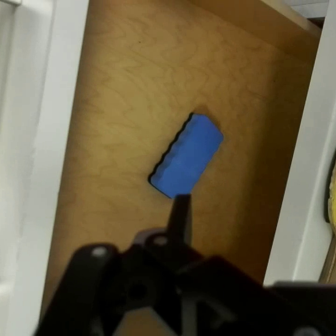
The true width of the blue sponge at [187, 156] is 54 millimeters.
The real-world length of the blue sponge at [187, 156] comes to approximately 110 millimeters.
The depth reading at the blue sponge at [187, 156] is 417 millimeters.
